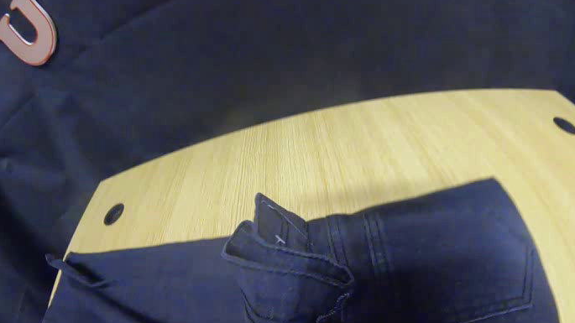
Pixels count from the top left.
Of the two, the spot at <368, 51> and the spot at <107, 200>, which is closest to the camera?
the spot at <368, 51>
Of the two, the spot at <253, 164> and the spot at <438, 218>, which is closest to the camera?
the spot at <438, 218>
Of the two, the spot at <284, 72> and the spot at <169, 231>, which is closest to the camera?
the spot at <169, 231>
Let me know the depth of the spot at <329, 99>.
~44.8 cm
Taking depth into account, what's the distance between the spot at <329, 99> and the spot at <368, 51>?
~11.8 cm
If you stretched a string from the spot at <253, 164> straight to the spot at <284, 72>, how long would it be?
~17.6 cm
